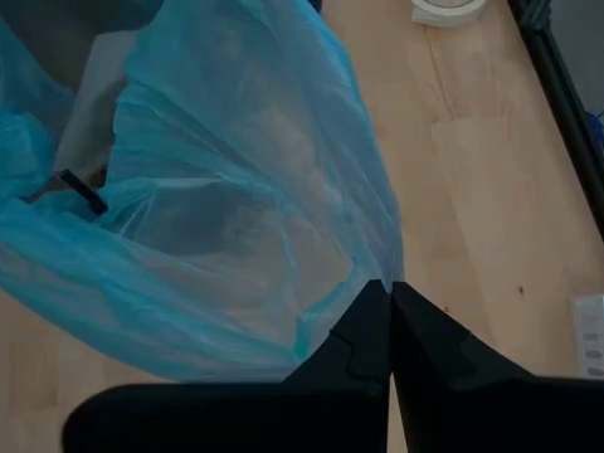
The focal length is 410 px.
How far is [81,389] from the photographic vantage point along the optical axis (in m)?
0.379

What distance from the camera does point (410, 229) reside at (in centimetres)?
38.1

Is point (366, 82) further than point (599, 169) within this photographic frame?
Yes

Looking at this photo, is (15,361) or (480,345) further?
(15,361)

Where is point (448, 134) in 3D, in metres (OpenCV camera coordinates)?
(0.149, -0.094, 0.402)

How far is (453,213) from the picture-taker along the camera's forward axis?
0.379 meters

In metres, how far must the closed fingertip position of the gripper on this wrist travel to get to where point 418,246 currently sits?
0.282

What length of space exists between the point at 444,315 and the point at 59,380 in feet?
1.336

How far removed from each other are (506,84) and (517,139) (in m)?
0.063

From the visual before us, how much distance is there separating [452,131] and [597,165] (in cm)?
13.9

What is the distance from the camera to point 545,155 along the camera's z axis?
0.383 meters

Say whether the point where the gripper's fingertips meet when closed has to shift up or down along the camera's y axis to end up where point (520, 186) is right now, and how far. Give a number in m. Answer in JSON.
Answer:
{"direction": "up", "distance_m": 0.058}

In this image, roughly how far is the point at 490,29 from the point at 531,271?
0.878ft

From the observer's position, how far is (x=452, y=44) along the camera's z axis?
1.408ft

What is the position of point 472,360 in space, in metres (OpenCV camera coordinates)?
(0.027, 0.021, 0.061)

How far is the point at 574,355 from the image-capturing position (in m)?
0.331

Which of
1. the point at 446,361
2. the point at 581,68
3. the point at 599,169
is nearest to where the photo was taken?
the point at 446,361

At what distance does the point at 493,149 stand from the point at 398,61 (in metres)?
0.139

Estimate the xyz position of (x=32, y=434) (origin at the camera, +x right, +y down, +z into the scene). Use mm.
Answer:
(-231, 179, 373)

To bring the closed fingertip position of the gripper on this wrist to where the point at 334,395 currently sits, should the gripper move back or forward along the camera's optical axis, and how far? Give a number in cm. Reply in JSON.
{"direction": "back", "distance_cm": 7.2}

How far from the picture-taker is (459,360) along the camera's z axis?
0.201 ft

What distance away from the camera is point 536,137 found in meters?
0.389

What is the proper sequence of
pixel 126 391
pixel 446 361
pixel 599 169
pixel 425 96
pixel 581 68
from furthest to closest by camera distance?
pixel 581 68 → pixel 425 96 → pixel 599 169 → pixel 446 361 → pixel 126 391

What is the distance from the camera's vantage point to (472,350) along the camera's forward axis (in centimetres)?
6.4

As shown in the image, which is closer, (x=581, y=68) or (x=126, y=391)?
(x=126, y=391)

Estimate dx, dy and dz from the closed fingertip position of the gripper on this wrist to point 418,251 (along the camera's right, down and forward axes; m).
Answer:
(0.087, 0.004, 0.267)

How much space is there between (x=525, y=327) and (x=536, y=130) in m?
0.198
